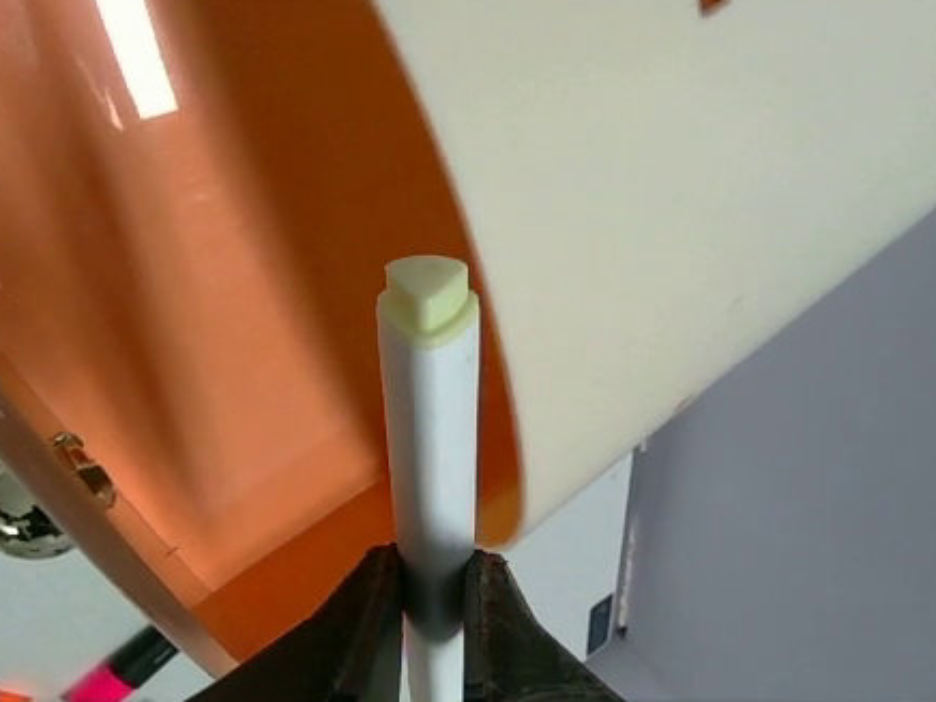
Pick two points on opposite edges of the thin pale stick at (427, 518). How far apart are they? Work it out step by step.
Actual size ≈ 1.3 cm
Edge pixels: (396, 518), (475, 518)
Size in the image = 475 - 396 = 79 px
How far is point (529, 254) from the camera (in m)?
0.14
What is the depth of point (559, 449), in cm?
17.5
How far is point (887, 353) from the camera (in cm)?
51.1
